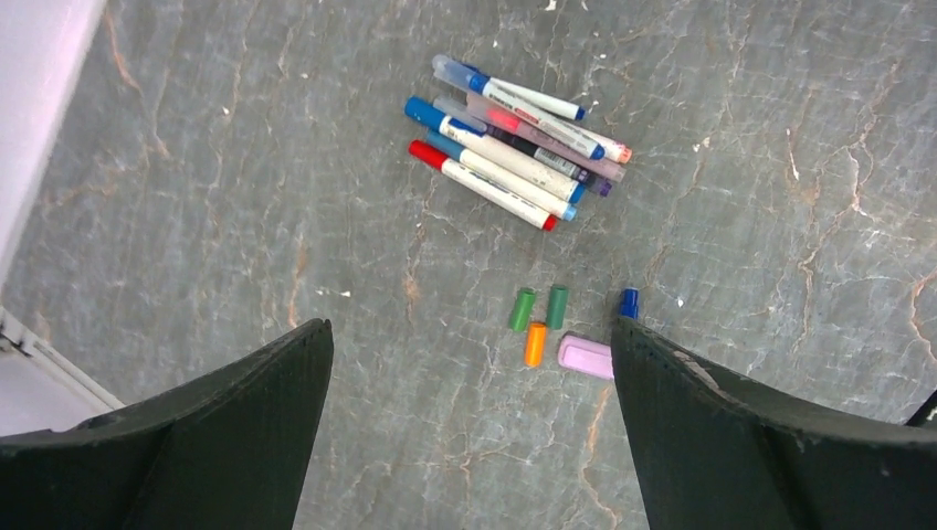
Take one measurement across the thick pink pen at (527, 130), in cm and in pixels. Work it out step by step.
Actual span ≈ 12.0 cm
Endpoints: (467, 101), (622, 177)
Span in pixels = sqrt((622 - 467)^2 + (177 - 101)^2) = 173 px
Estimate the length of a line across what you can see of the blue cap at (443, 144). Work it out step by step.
Actual span ≈ 2.8 cm
Endpoints: (427, 134), (460, 154)
Span in pixels = sqrt((460 - 427)^2 + (154 - 134)^2) = 39 px
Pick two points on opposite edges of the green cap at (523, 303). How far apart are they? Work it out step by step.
Actual span ≈ 3.4 cm
Endpoints: (515, 331), (528, 288)
Span in pixels = sqrt((528 - 515)^2 + (331 - 288)^2) = 45 px
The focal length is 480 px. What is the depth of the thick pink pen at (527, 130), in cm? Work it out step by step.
Depth = focal length * actual span / span in pixels = 480 * 12.0 / 173 = 33.3 cm
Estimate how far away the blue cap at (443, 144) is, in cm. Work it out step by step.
Depth = focal length * actual span / span in pixels = 480 * 2.8 / 39 = 34.5 cm
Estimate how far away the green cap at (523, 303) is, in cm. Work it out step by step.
Depth = focal length * actual span / span in pixels = 480 * 3.4 / 45 = 36.3 cm
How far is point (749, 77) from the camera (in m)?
0.309
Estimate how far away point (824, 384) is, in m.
0.319
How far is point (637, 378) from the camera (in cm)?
12.2
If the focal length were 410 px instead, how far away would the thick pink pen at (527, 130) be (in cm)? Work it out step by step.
Depth = focal length * actual span / span in pixels = 410 * 12.0 / 173 = 28.4 cm
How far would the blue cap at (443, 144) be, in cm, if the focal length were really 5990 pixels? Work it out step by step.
Depth = focal length * actual span / span in pixels = 5990 * 2.8 / 39 = 430.1 cm
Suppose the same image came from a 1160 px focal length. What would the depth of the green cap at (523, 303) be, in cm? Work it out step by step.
Depth = focal length * actual span / span in pixels = 1160 * 3.4 / 45 = 87.6 cm
